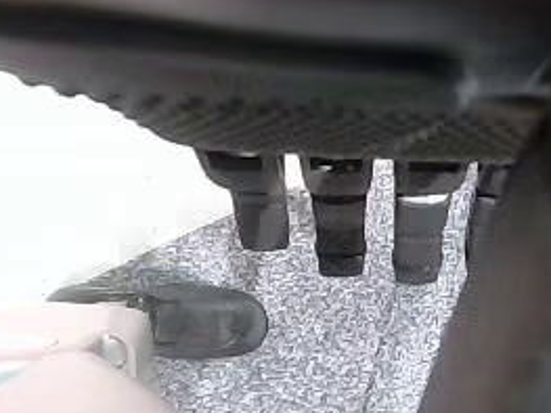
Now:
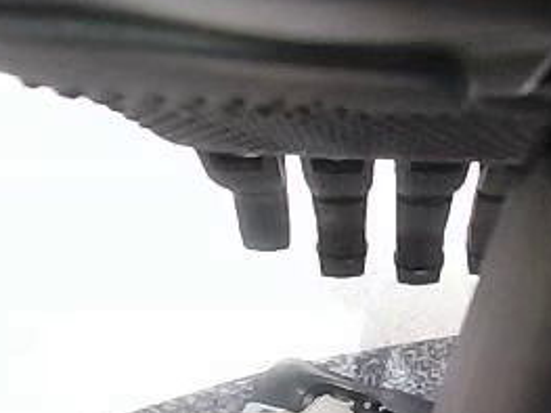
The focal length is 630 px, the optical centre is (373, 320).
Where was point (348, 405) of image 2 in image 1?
[123, 303]
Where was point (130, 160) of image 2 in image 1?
out of view
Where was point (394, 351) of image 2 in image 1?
[156, 251]
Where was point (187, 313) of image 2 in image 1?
out of view
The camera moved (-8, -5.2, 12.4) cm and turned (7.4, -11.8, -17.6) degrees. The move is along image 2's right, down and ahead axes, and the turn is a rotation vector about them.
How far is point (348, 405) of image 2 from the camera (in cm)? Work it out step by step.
In image 1: (123, 303)
Lens distortion: small
With the camera's turn undone = (123, 303) rotated by (-7.4, 11.8, 17.6) degrees = (266, 331)
Shift in x = 266 − 348 = -82 px
Pixels from centre = 266 − 373 = -107 px
Depth = (focal length × move right − pixels from centre × move ahead) / shift = (630 × (-8) − (-107) × 12.4) / (-82) = (-5040 − (-1326.8)) / (-82) = -3713.2 / (-82) = 45.3 cm
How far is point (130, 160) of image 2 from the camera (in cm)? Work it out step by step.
In image 1: out of view, so can't triangulate
Estimated depth ≈ 51.1 cm
